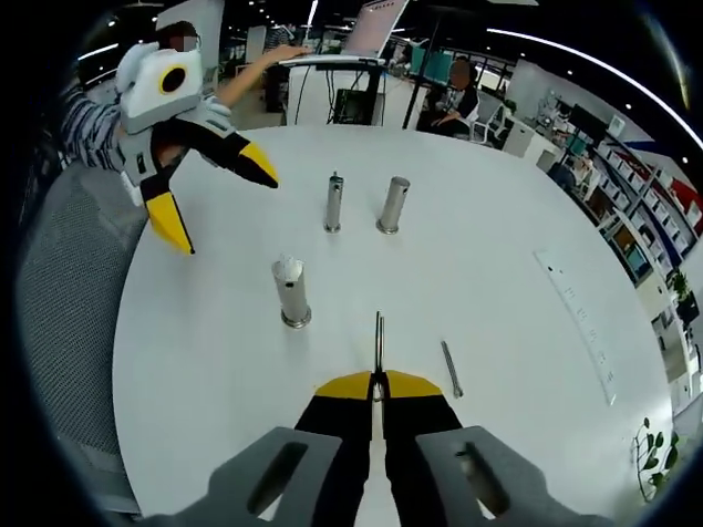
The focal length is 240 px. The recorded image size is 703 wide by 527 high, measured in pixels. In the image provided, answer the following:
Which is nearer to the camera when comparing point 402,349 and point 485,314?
point 402,349

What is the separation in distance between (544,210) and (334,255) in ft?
1.732

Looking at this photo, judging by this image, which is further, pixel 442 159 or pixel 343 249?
pixel 442 159

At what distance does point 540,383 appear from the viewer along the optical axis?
0.538 ft

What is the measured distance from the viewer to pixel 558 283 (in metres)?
0.264

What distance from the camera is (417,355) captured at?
181mm

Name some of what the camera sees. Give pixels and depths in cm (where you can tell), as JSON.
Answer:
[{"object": "held cotter pin", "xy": [379, 336]}, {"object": "loose cotter pin", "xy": [452, 369], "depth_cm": 17.3}]

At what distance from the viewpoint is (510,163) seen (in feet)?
1.945

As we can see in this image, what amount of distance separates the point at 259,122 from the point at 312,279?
10.041ft

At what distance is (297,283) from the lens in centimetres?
14.2

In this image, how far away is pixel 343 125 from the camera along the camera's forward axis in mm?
503

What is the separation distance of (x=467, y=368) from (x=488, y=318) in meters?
0.066

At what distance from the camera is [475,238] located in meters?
0.291

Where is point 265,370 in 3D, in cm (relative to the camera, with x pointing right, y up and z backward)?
(-6.7, -8.1, -15.8)

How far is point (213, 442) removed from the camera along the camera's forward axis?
4.41 inches

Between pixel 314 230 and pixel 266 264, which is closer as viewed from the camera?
pixel 266 264

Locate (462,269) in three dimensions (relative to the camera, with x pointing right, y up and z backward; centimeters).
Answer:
(12.8, -0.7, -25.1)

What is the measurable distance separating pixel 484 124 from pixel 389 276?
2.631 m
